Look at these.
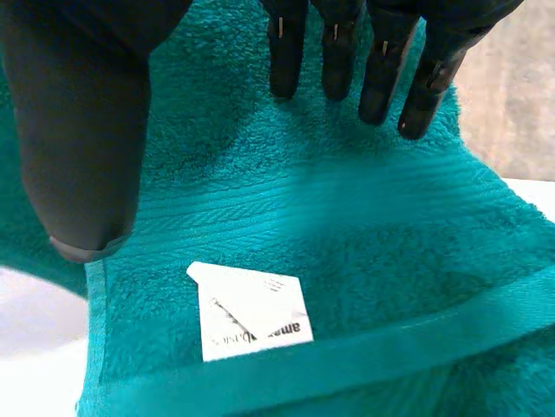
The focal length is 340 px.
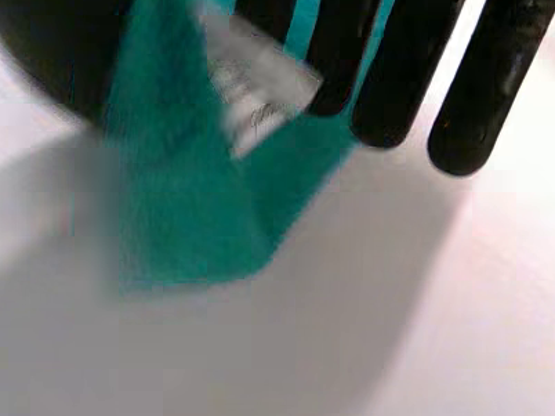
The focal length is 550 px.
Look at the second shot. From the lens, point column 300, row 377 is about 118 mm away.
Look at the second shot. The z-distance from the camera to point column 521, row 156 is 203 mm.
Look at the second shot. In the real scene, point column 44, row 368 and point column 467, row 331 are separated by 98 mm, point to point.
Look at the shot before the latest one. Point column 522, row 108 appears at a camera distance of 514 mm.
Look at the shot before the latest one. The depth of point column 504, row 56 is 513 mm.
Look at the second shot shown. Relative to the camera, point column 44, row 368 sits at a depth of 106 mm.
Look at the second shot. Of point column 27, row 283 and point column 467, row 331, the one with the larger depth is point column 467, row 331.
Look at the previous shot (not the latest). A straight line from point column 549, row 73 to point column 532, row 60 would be 30 mm long.
